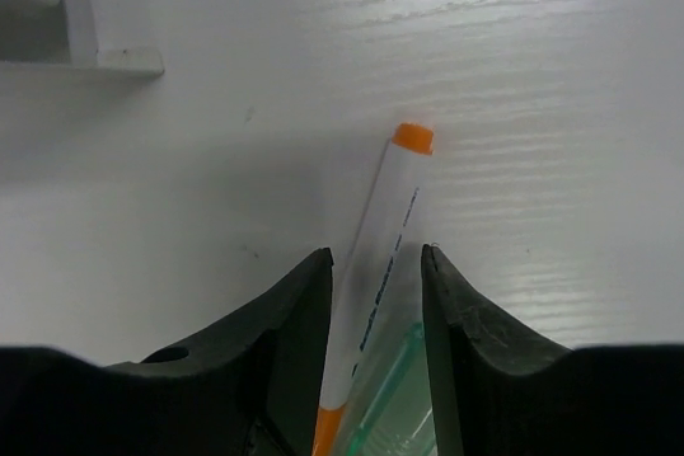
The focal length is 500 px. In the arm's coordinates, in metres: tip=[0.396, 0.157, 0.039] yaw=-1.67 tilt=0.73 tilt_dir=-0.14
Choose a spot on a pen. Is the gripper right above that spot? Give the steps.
Pen: at (373, 267)
Where the gripper would land: (376, 250)
Gap right in the image ≈ -0.001 m
Gap up in the image ≈ -0.005 m
Image right, in the arm's axes = (cos(yaw), sin(yaw)) = (cos(-1.67), sin(-1.67)) = (-0.099, -0.995)
Image up, in the arm's axes = (-sin(yaw), cos(yaw)) = (0.995, -0.099)
Move = gap right × image right + gap up × image up = -0.001 × (-0.099, -0.995) + (-0.005) × (0.995, -0.099) = (-0.005, 0.001) m
New position = tip + move = (0.396, 0.157) + (-0.005, 0.001) = (0.391, 0.158) m
Length of the move = √((-0.005)² + 0.001²) = 0.005 m
Lined up (within 0.02 m)? 0.005 < 0.02, so yes
